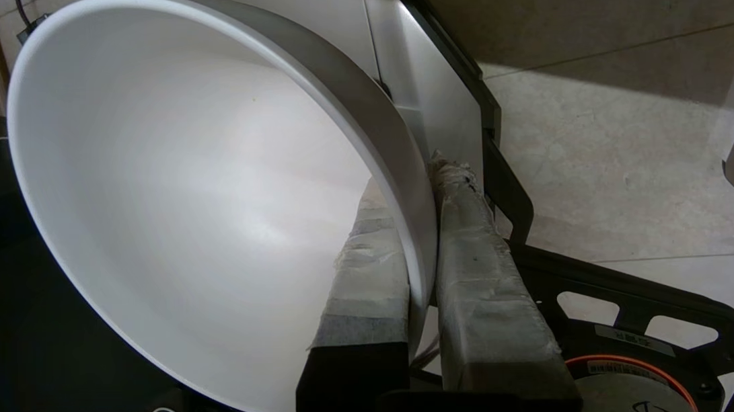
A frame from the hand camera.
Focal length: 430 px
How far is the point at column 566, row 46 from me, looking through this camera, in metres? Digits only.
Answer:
0.564
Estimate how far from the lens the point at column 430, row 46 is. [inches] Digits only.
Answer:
15.7
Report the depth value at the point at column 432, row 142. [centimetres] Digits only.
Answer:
43.9
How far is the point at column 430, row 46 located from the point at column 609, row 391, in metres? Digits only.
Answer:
0.313
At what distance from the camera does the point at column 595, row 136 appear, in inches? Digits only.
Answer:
23.6
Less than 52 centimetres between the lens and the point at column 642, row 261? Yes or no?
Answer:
No
